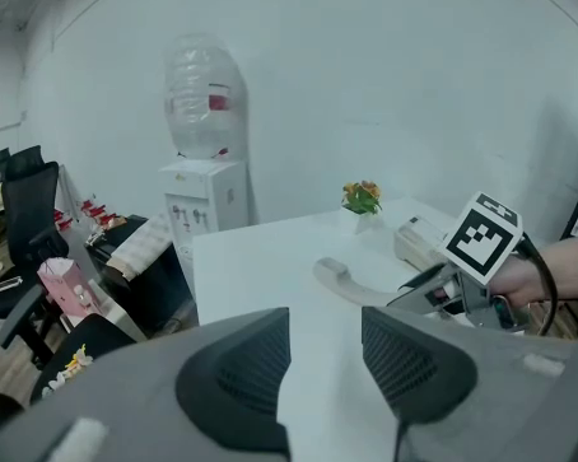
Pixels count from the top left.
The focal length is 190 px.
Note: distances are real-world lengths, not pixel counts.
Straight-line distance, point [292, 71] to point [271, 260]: 766 mm.
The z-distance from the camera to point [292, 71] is 657 mm.
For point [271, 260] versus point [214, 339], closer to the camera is point [214, 339].
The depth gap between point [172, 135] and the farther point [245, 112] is 119 mm.
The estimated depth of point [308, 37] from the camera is 565 mm.
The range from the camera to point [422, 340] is 62 mm.
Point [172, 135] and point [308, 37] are 682 mm apart.
